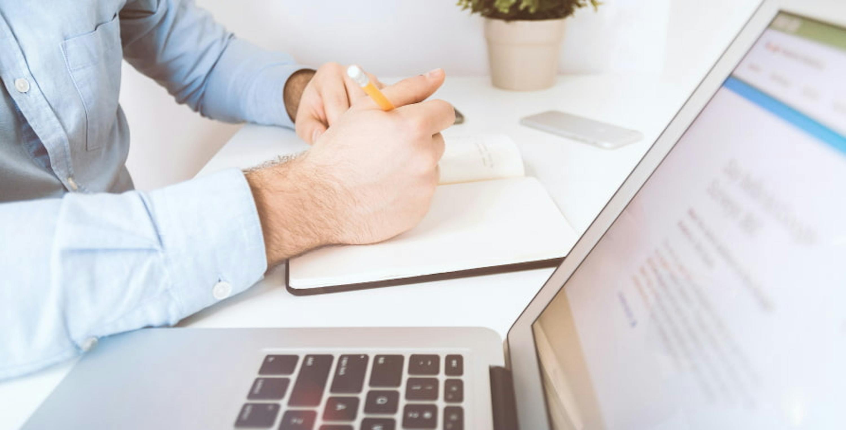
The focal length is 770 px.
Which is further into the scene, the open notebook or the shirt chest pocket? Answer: shirt chest pocket
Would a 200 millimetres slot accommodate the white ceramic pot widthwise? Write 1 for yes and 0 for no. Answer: 1
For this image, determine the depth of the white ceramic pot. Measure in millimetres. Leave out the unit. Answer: 906
